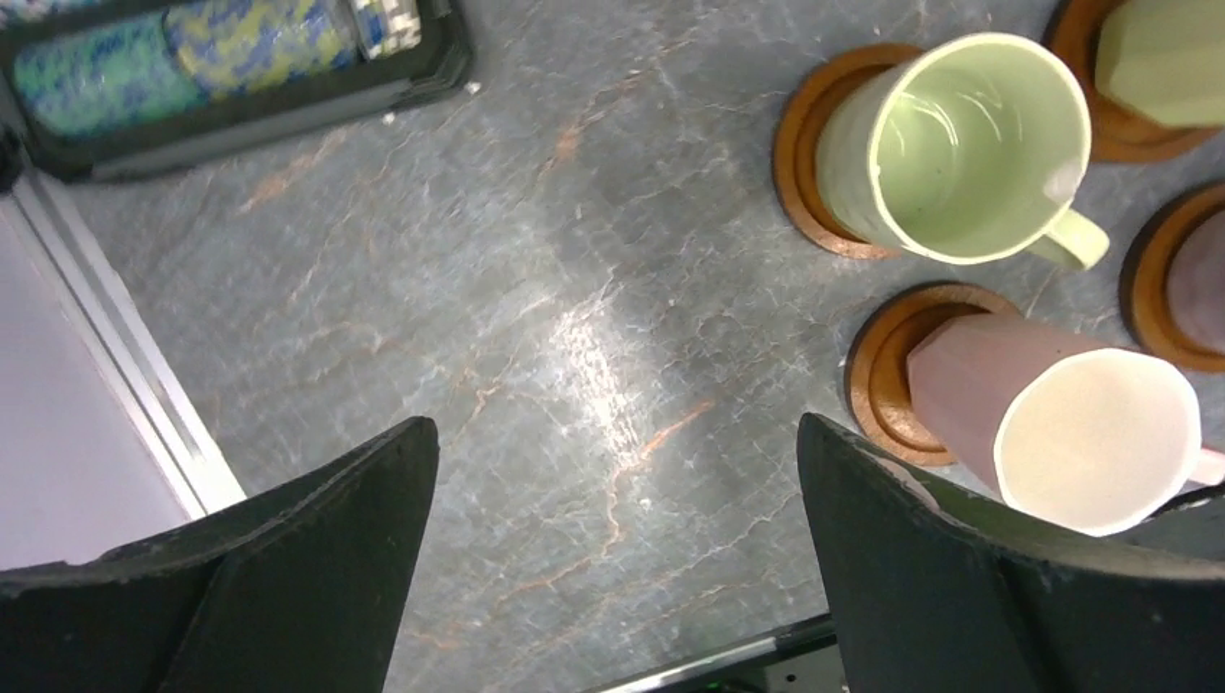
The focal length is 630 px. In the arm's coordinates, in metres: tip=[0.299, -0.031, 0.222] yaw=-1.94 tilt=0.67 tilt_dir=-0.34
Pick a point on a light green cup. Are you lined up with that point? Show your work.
Light green cup: pixel (955, 140)
Going straight down, the gripper lands at: (626, 302)
Error right in the picture ≈ 0.169 m
Error up in the picture ≈ 0.087 m
Picture right, in the arm's axes = (cos(yaw), sin(yaw)) = (cos(-1.94), sin(-1.94)) = (-0.361, -0.933)
Picture up, in the arm's axes = (-sin(yaw), cos(yaw)) = (0.933, -0.361)
Move = error right × picture right + error up × picture up = 0.169 × (-0.361, -0.933) + 0.087 × (0.933, -0.361) = (0.020, -0.189) m
New position = tip + move = (0.299, -0.031) + (0.020, -0.189) = (0.319, -0.220) m
Distance to move = √(0.020² + (-0.189)²) = 0.190 m
Lined up (within 0.02 m)? 0.190 ≥ 0.02, so no
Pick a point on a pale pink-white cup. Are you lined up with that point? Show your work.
Pale pink-white cup: pixel (1061, 412)
Going straight down, the gripper lands at: (626, 302)
Error right in the picture ≈ 0.198 m
Error up in the picture ≈ -0.038 m
Picture right, in the arm's axes = (cos(yaw), sin(yaw)) = (cos(-1.94), sin(-1.94)) = (-0.361, -0.933)
Picture up, in the arm's axes = (-sin(yaw), cos(yaw)) = (0.933, -0.361)
Move = error right × picture right + error up × picture up = 0.198 × (-0.361, -0.933) + (-0.038) × (0.933, -0.361) = (-0.107, -0.171) m
New position = tip + move = (0.299, -0.031) + (-0.107, -0.171) = (0.192, -0.202) m
Distance to move = √((-0.107)² + (-0.171)²) = 0.202 m
Lined up (within 0.02 m)? 0.202 ≥ 0.02, so no
